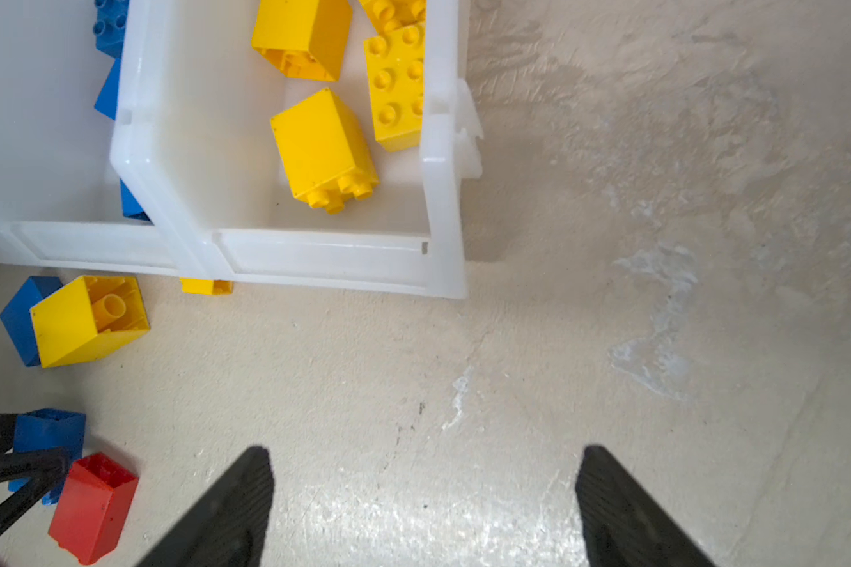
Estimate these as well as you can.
The arm sets a ruler down so it separates the dark blue lego seen at column 20, row 318 from the small yellow lego seen at column 319, row 136. Which side of the ruler is the small yellow lego seen at column 319, row 136 on in the image, left or right?
=> Right.
A mislabeled point sits on the small yellow lego seen at column 319, row 136 although it was supposed to mark the dark blue lego seen at column 20, row 318. Is the mistake an offset to the right or left?
=> Right.
Which way should the wrist camera pan, left or right, to push the yellow brick seen at column 93, row 318 out of the image soonest?
=> Right.
A hand reaching in from which edge of the photo is less likely to knock the yellow brick seen at column 93, row 318, right or left?
=> Right.
